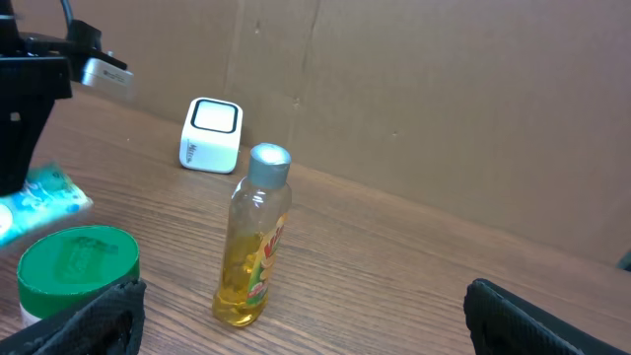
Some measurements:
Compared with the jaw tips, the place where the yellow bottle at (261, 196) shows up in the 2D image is higher.
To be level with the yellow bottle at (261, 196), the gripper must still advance 14.0 cm.
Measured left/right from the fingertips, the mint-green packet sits 20.6 cm to the left.
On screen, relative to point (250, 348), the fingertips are higher.
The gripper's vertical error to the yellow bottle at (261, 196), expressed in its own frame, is 4.3 cm down.
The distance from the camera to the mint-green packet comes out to 24.9 cm.
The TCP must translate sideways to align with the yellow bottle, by 3.9 cm to the left.
